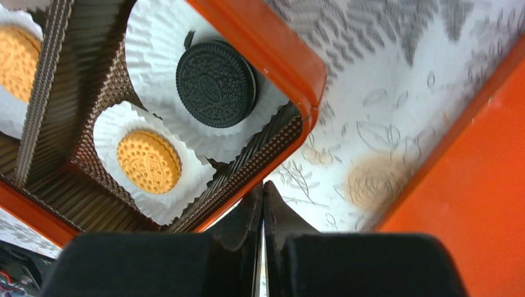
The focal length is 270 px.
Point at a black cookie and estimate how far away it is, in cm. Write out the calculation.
Pixel: (215, 77)
Opposite edges: (189, 48), (242, 119)
Apparent size = √((242 − 189)² + (119 − 48)²) = 89 px
True size ≈ 4.5 cm
Depth = focal length × true size / apparent size = 270 × 4.5 / 89 = 13.7 cm
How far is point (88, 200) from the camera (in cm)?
21.7
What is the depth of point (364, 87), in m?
0.137
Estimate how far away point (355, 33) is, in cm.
12.6
